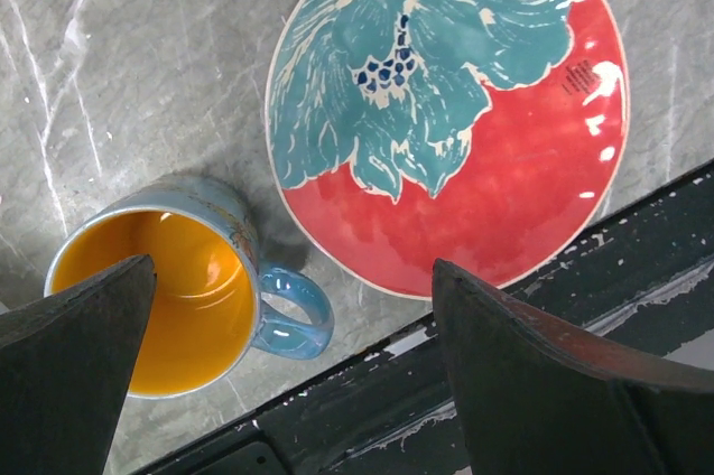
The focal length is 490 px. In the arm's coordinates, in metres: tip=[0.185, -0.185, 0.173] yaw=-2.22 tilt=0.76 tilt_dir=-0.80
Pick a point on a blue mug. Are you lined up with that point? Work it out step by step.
Blue mug: at (201, 300)
Spot straight below the gripper: (265, 204)
Gap right in the picture ≈ -0.040 m
Gap up in the picture ≈ -0.056 m
Picture right, in the arm's axes = (cos(yaw), sin(yaw)) = (cos(-2.22), sin(-2.22)) = (-0.605, -0.797)
Picture up, in the arm's axes = (-sin(yaw), cos(yaw)) = (0.797, -0.605)
Move = gap right · picture right + gap up · picture up = -0.040 · (-0.605, -0.797) + (-0.056) · (0.797, -0.605) = (-0.020, 0.066) m
New position = tip + move = (0.185, -0.185) + (-0.020, 0.066) = (0.165, -0.119) m
Length of the move = √((-0.020)² + 0.066²) = 0.069 m
Lined up (within 0.02 m)? 0.069 ≥ 0.02, so no
